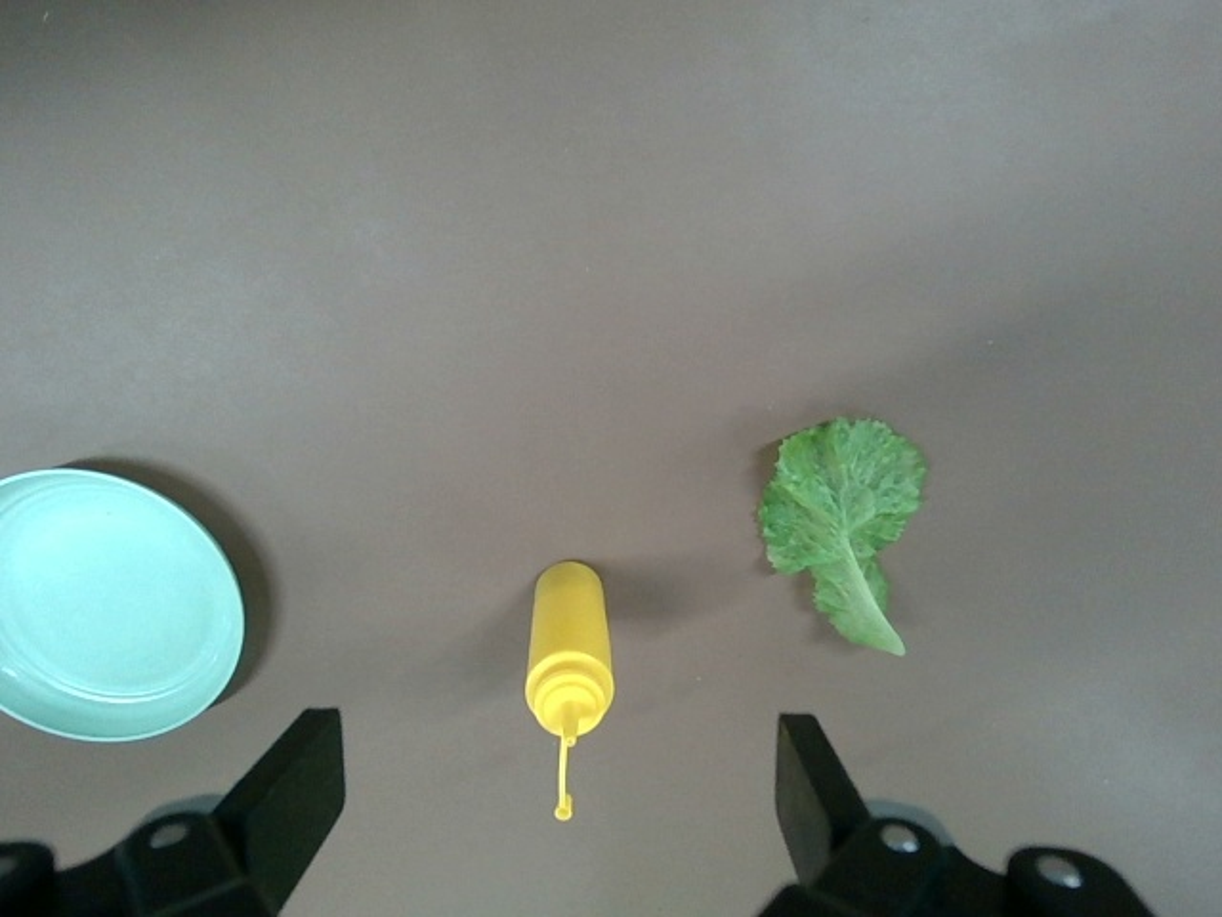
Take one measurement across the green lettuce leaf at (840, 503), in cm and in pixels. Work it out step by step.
Real span ~ 14.1 cm
Opposite edges: (826, 616), (851, 419)
Span in pixels = sqrt((851 - 826)**2 + (616 - 419)**2) = 199 px
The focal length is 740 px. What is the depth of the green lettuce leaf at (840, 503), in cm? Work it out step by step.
Depth = focal length * real span / span in pixels = 740 * 14.1 / 199 = 52.4 cm
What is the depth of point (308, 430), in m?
0.490
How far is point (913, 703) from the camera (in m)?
0.568
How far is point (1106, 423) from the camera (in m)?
0.516
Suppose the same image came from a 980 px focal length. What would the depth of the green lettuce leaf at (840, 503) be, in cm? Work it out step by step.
Depth = focal length * real span / span in pixels = 980 * 14.1 / 199 = 69.4 cm
